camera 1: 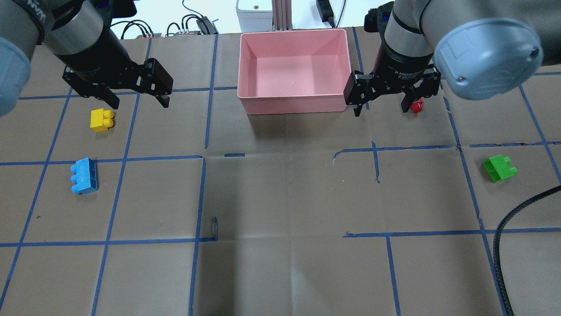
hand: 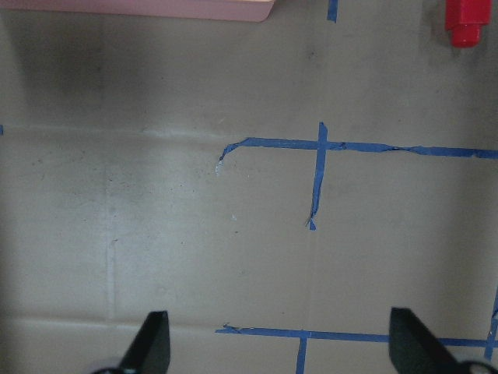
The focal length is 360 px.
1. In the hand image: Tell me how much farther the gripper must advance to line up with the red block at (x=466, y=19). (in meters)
Something like 0.227 m.
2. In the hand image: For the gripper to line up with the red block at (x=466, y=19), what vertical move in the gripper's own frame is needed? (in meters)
Estimate: 0.203 m up.
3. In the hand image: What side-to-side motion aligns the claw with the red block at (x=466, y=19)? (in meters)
That's 0.205 m right.
